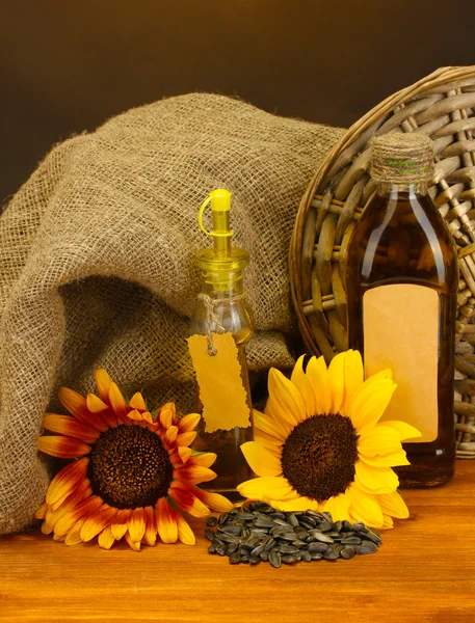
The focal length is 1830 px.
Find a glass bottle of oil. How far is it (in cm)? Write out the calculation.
Pixel: (407, 302)
Edge pixels: (392, 134), (426, 486)
Apparent size = √((426 - 392)² + (486 - 134)²) = 354 px
Actual size ≈ 26.6 cm
Depth = focal length · actual size / apparent size = 1830 · 26.6 / 354 = 137.5 cm
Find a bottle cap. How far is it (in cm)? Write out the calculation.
Pixel: (221, 250)
Edge pixels: (216, 188), (225, 290)
Apparent size = √((225 - 216)² + (290 - 188)²) = 102 px
Actual size ≈ 7.6 cm
Depth = focal length · actual size / apparent size = 1830 · 7.6 / 102 = 136.4 cm
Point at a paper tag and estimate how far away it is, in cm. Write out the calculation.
Pixel: (404, 350)
Edge pixels: (394, 283), (421, 439)
Apparent size = √((421 - 394)² + (439 - 283)²) = 158 px
Actual size ≈ 12.0 cm
Depth = focal length · actual size / apparent size = 1830 · 12.0 / 158 = 139.0 cm
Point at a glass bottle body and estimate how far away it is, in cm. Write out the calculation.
Pixel: (416, 262)
Edge pixels: (391, 185), (439, 484)
Apparent size = √((439 - 391)² + (484 - 185)²) = 303 px
Actual size ≈ 22.6 cm
Depth = focal length · actual size / apparent size = 1830 · 22.6 / 303 = 136.5 cm
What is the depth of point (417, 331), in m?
1.38
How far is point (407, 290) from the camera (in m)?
1.37
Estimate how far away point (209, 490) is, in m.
1.39
